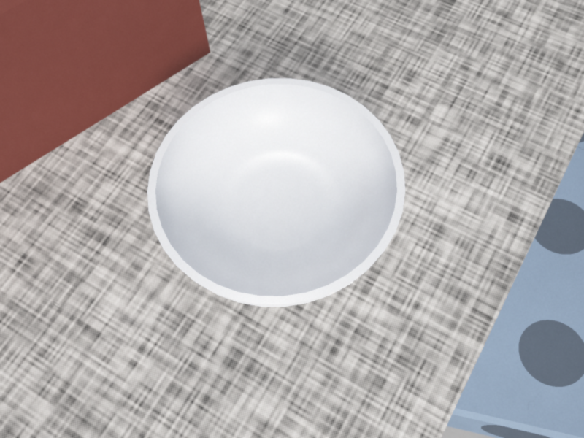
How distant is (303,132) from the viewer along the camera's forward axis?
0.885 ft

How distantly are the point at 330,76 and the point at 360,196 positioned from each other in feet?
0.22

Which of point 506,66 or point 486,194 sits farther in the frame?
point 506,66

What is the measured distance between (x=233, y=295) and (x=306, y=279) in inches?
1.33

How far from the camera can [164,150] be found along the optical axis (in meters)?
0.25

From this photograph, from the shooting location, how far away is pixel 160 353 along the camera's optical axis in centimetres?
23.9

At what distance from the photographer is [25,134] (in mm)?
263

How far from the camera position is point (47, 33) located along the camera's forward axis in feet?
0.77

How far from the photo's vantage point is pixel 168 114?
0.29 meters

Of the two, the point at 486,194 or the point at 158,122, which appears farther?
the point at 158,122

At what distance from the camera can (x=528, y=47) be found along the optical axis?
0.30 meters

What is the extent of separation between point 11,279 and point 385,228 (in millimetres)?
149

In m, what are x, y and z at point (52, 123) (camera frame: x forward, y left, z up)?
(0.268, 0.101, 0.040)

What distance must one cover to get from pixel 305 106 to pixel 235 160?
3.7 centimetres

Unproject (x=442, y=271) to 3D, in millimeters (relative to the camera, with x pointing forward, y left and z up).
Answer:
(250, -59, -21)

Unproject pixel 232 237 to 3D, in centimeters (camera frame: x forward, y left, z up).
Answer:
(25.5, 2.4, -0.7)

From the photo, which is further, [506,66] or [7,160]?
[506,66]

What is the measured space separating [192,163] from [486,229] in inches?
4.82

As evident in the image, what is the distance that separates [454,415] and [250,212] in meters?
0.11

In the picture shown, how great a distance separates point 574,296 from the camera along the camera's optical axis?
244mm

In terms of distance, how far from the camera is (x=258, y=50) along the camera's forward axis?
301 mm
